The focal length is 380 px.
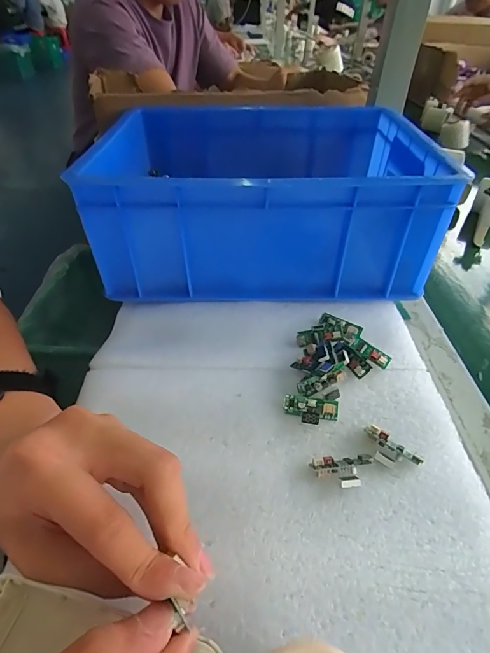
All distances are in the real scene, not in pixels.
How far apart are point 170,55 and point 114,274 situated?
924 mm

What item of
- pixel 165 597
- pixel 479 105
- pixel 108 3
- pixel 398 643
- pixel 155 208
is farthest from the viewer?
pixel 479 105

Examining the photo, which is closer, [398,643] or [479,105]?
[398,643]

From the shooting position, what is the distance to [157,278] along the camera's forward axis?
370mm

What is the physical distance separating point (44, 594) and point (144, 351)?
18.8 cm

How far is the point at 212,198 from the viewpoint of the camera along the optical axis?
1.029 feet

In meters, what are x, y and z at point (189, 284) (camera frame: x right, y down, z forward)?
(-0.055, -0.042, 0.373)

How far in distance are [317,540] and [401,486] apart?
0.212 feet

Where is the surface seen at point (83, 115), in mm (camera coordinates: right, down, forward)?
(-455, -592, 1053)

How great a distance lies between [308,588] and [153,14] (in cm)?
119.4

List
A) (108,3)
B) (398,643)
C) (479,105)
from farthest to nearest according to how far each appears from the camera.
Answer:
1. (479,105)
2. (108,3)
3. (398,643)

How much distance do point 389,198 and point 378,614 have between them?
279mm

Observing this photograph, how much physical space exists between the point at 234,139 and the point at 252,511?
456 millimetres

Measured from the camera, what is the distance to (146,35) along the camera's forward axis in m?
0.848

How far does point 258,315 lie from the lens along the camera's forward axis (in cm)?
36.4

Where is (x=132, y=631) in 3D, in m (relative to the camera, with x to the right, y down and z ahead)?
(-0.040, 0.107, 0.132)

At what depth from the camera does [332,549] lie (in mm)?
205

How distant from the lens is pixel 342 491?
0.228 meters

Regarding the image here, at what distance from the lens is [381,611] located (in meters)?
0.186

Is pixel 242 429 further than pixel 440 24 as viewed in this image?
No

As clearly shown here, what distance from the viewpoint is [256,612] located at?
7.21 inches

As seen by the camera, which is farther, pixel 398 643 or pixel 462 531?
pixel 462 531

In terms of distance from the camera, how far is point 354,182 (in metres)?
0.295
